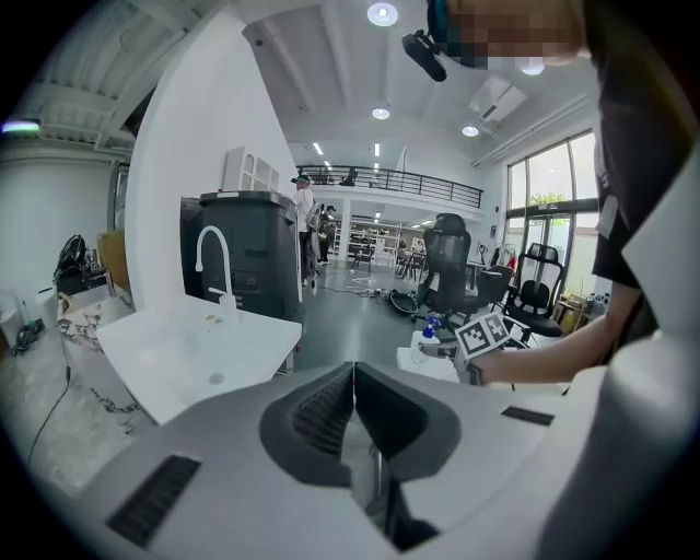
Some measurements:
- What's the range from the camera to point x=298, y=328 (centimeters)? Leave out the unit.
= 56.4
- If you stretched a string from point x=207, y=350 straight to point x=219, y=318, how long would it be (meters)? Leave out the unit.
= 0.185
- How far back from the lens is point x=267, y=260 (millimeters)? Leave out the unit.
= 846
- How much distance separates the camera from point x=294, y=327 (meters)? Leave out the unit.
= 0.559
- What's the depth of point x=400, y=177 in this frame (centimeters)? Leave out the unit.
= 555.1
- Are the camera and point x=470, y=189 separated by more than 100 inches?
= yep
